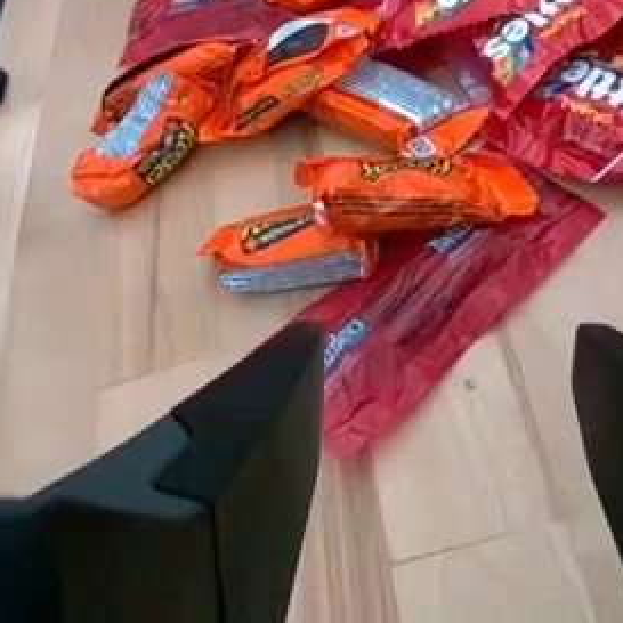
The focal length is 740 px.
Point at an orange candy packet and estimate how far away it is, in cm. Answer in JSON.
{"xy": [375, 192], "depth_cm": 22.9}
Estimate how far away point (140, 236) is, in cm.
29.4
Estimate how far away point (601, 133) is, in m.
0.23
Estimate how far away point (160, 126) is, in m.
0.30
